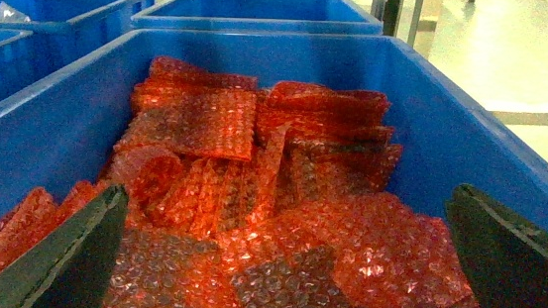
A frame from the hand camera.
- distance camera the big blue bin at pixel (75, 127)
(Unit: cm) Tell me briefly.
- Depth: 36.3 cm.
- Is the big blue bin at pixel (75, 127) right of the gripper or left of it? Answer in a sentence.
- It's left for the big blue bin at pixel (75, 127).
